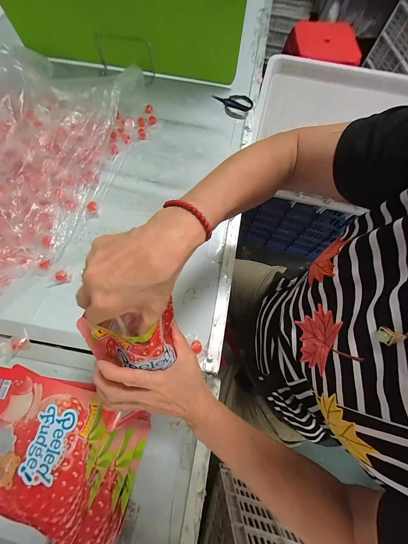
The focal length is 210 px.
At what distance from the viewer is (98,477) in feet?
0.991

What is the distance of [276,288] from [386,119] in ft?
0.941

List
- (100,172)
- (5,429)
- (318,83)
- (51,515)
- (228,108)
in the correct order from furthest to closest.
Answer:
(318,83) > (228,108) > (100,172) > (5,429) > (51,515)

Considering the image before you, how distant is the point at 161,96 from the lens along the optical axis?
641 millimetres

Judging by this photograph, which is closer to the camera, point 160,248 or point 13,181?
point 160,248

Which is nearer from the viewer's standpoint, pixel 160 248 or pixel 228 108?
pixel 160 248

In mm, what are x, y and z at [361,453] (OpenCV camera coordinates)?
(144, 166, 194)

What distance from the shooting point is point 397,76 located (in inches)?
35.57

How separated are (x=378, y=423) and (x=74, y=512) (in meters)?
0.399

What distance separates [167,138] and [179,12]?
0.328m

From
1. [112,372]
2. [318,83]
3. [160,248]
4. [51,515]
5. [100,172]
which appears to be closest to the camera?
[160,248]

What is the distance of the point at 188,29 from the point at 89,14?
477 mm

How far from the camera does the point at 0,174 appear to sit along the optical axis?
41.3 centimetres

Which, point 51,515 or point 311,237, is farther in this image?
point 311,237

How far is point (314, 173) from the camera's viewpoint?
0.247 metres

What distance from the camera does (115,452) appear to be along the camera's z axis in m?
0.314

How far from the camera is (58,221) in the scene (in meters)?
0.445

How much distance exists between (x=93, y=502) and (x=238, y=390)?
0.976ft

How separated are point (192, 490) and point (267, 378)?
20.2 centimetres

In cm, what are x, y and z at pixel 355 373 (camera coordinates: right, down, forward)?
(14.5, 9.7, 20.3)

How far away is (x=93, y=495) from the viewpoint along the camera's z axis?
296 millimetres

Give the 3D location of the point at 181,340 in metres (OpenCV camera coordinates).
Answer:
(-0.031, 0.095, 0.294)

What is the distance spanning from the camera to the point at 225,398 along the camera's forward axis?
1.543 feet
